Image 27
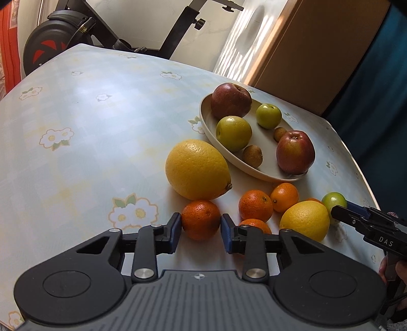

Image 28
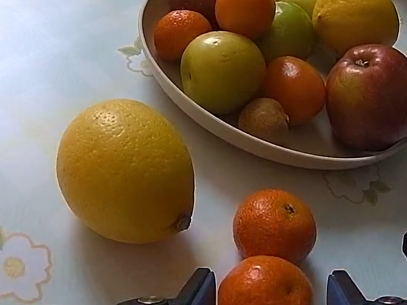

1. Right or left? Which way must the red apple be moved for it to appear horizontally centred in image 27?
Left
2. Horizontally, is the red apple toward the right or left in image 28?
Right
